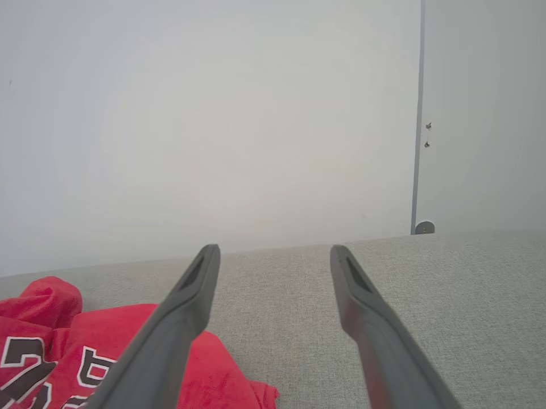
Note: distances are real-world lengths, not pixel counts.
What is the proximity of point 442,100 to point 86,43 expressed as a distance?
660 millimetres

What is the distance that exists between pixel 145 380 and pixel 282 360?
0.205 metres

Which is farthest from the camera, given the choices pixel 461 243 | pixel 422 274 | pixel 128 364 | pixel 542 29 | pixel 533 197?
pixel 533 197

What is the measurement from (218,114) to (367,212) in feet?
1.177

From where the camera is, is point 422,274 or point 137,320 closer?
point 137,320

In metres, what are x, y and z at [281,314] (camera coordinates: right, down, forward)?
(0.009, 0.113, 0.290)

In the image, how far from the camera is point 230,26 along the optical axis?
475 millimetres

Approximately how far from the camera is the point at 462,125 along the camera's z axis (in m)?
0.542

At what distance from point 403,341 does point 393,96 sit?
0.531m

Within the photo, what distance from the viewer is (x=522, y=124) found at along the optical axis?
1.757 ft

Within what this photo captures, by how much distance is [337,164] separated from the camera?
55.9 centimetres

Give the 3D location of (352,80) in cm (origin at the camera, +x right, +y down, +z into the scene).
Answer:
(14.2, -22.1, 50.1)

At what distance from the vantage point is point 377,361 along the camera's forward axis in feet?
0.222

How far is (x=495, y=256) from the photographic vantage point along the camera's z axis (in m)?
0.345

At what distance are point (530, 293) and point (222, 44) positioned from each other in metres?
0.547

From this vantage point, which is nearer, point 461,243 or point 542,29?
point 461,243

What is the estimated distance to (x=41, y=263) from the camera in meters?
0.665

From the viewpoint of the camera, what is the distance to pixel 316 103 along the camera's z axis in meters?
0.518

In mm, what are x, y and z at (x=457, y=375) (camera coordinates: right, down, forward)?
(139, 129, 208)

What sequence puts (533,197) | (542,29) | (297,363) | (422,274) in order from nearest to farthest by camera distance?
1. (297,363)
2. (422,274)
3. (542,29)
4. (533,197)

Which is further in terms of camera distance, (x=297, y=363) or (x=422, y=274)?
(x=422, y=274)

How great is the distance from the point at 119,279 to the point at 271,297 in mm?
248

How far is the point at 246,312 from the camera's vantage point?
11.77 inches
